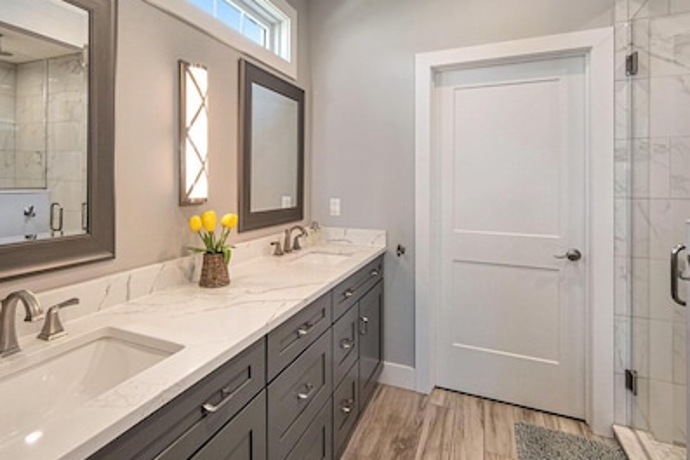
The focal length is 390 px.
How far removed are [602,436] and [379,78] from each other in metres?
2.38

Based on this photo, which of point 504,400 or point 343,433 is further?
point 504,400

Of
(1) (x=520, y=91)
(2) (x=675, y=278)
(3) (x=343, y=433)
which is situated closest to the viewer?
(2) (x=675, y=278)

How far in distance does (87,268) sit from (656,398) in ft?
8.83

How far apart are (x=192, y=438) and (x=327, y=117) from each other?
2.20 m

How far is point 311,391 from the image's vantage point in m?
1.63

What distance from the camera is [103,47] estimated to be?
1.19 m

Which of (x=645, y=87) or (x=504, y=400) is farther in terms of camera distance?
(x=504, y=400)

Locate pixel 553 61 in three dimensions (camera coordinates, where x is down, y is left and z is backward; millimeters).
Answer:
(-1003, -1195, -2309)

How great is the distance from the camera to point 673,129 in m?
2.03

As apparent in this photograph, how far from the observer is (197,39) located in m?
1.63

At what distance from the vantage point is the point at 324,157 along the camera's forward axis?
2756 millimetres

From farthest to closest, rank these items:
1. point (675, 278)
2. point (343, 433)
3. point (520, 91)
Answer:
1. point (520, 91)
2. point (343, 433)
3. point (675, 278)

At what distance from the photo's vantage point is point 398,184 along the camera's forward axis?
2612 mm

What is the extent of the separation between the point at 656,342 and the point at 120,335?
2461 millimetres

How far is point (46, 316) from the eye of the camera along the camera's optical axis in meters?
1.09

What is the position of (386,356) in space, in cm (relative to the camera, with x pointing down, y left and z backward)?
(82, -25, -279)

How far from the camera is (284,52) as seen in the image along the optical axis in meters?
2.47

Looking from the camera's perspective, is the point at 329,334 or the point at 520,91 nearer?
the point at 329,334

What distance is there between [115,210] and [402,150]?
70.4 inches

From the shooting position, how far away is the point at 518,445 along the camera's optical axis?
2253 mm

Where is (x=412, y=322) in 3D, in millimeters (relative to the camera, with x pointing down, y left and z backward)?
(570, -416, -2709)

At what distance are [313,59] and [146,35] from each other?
1534mm
